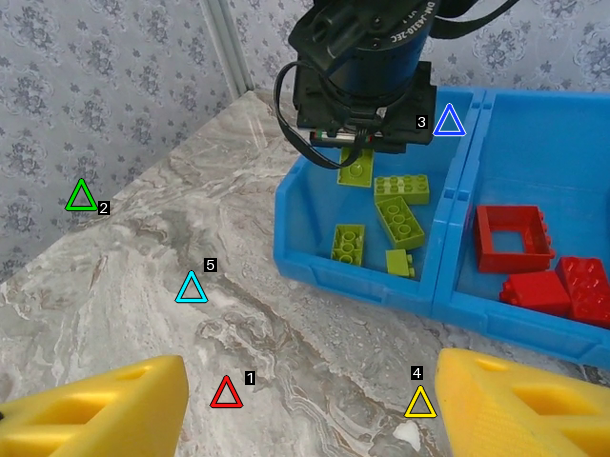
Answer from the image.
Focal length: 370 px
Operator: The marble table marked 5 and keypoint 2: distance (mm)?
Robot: 311 millimeters
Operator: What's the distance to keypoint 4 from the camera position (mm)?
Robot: 302 millimeters
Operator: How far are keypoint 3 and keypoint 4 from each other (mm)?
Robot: 295 millimeters
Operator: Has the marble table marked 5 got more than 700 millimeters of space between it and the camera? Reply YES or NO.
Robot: NO
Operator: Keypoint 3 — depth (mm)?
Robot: 415 millimeters
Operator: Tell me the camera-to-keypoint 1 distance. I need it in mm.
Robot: 337 millimeters
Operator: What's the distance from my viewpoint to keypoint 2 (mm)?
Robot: 598 millimeters
